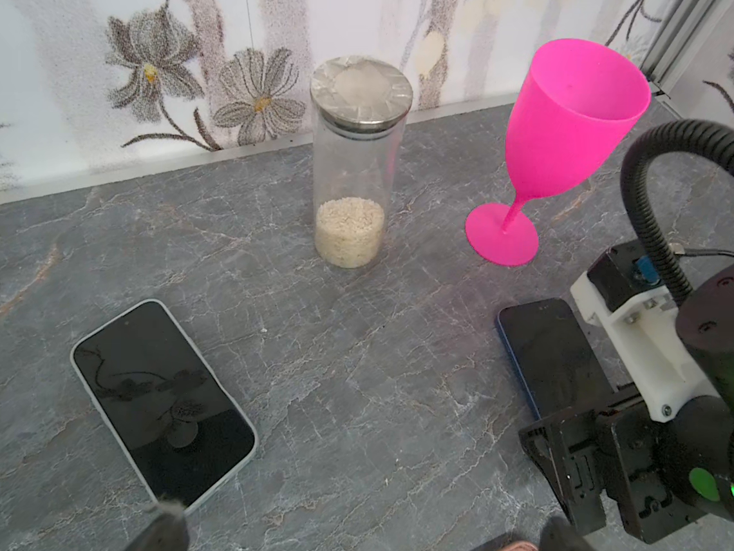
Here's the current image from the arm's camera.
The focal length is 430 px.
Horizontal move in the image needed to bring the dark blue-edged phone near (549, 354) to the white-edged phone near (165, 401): left.
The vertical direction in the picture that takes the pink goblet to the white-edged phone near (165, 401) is down.
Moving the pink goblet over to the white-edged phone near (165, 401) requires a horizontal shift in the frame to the left.
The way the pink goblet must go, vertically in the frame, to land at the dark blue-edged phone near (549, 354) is down.
